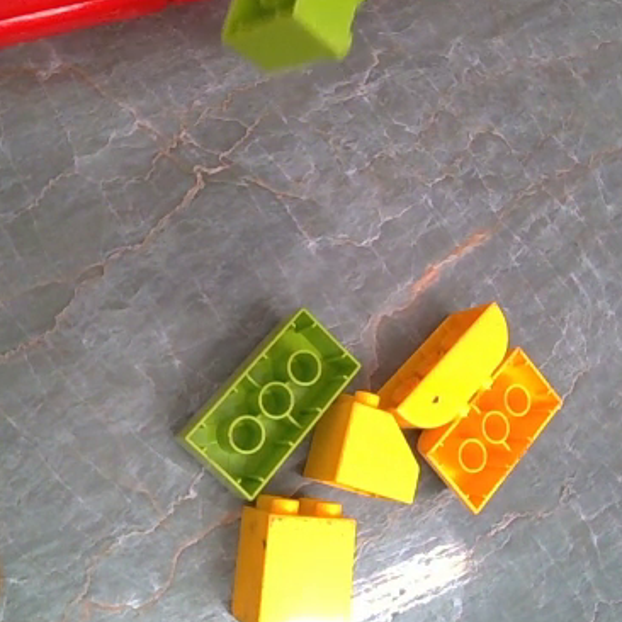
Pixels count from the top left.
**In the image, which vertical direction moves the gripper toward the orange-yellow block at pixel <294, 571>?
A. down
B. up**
A

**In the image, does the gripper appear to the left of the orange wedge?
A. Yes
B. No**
A

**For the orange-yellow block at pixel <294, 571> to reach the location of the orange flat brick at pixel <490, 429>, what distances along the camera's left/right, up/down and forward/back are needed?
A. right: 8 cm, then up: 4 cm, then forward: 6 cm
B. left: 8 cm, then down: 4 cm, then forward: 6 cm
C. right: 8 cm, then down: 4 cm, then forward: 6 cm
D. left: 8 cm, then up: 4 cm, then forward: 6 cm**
A

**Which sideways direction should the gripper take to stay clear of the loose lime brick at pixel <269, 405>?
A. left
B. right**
B

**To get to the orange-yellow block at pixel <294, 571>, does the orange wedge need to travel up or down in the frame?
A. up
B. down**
B

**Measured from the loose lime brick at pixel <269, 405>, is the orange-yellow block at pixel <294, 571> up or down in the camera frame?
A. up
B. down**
B

